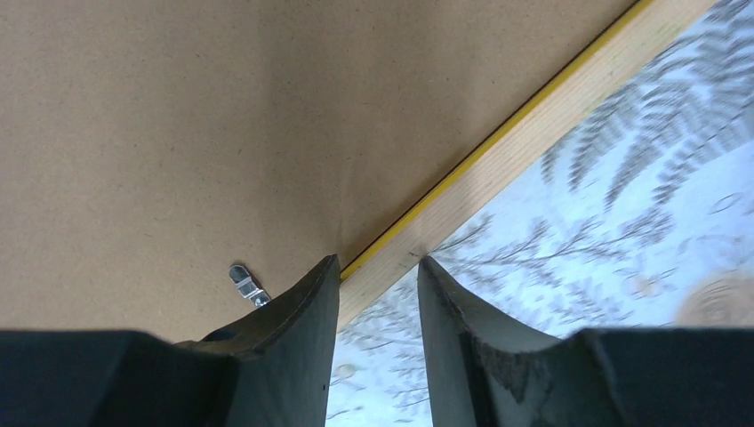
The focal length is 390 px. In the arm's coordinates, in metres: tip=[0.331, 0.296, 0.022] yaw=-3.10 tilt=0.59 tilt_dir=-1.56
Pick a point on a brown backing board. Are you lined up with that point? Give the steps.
Brown backing board: at (178, 124)
Going straight down, the gripper lands at: (378, 253)
Offset right in the image ~ -0.074 m
Offset up in the image ~ 0.053 m
Image right, in the arm's axes = (cos(yaw), sin(yaw)) = (cos(-3.10), sin(-3.10)) = (-0.999, -0.042)
Image up, in the arm's axes = (-sin(yaw), cos(yaw)) = (0.042, -0.999)
Move = offset right * image right + offset up * image up = -0.074 * (-0.999, -0.042) + 0.053 * (0.042, -0.999) = (0.076, -0.050) m
Target = tip + move = (0.331, 0.296) + (0.076, -0.050) = (0.407, 0.246) m
Length of the move = sqrt(0.076**2 + (-0.050)**2) = 0.091 m
Lined up (within 0.02 m)? 0.091 >= 0.02, so no
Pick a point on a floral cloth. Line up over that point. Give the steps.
Floral cloth: at (622, 222)
Going straight down, the gripper lands at: (378, 253)
Offset right in the image ~ 0.106 m
Offset up in the image ~ 0.010 m
Image right, in the arm's axes = (cos(yaw), sin(yaw)) = (cos(-3.10), sin(-3.10)) = (-0.999, -0.042)
Image up, in the arm's axes = (-sin(yaw), cos(yaw)) = (0.042, -0.999)
Move = offset right * image right + offset up * image up = 0.106 * (-0.999, -0.042) + 0.010 * (0.042, -0.999) = (-0.105, -0.014) m
Target = tip + move = (0.331, 0.296) + (-0.105, -0.014) = (0.226, 0.282) m
Length of the move = sqrt((-0.105)**2 + (-0.014)**2) = 0.106 m
Lined up before moving (within 0.02 m)? 0.106 >= 0.02, so no
